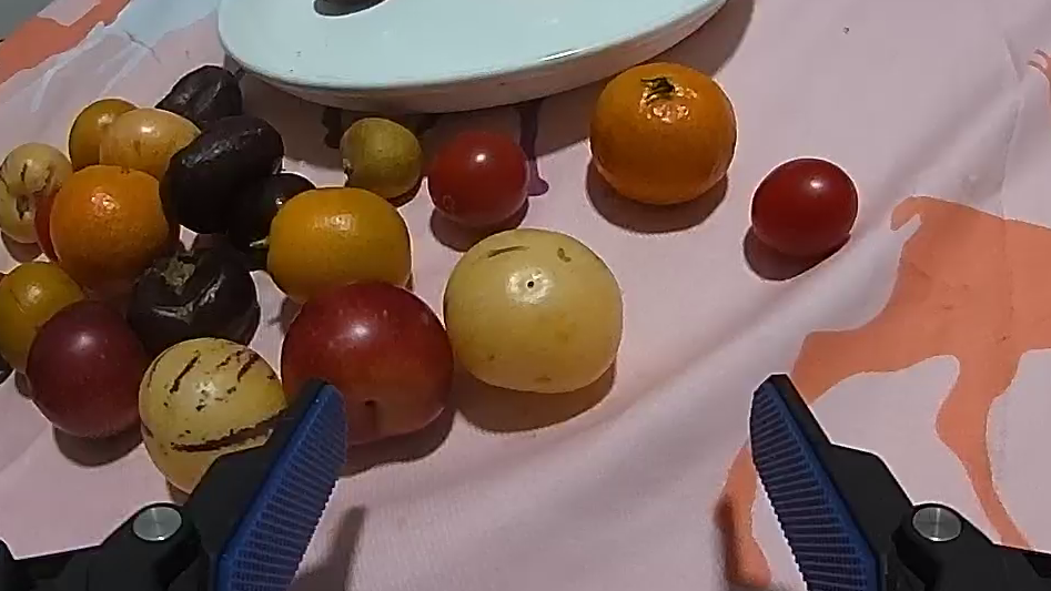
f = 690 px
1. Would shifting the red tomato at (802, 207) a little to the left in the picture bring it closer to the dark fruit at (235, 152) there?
Yes.
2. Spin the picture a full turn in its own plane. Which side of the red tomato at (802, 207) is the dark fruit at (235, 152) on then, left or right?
Left.
